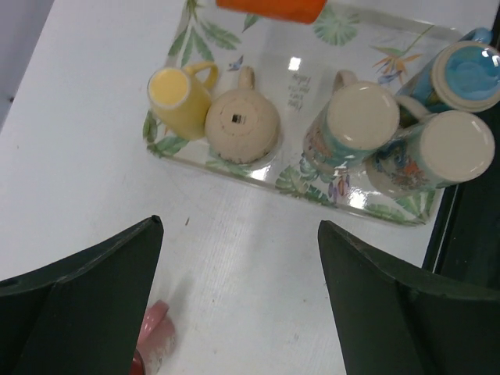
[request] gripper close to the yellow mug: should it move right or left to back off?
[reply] Right.
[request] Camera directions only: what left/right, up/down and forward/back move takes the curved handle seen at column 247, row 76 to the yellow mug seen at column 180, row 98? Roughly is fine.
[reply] 8 cm to the left / 4 cm down / 3 cm back.
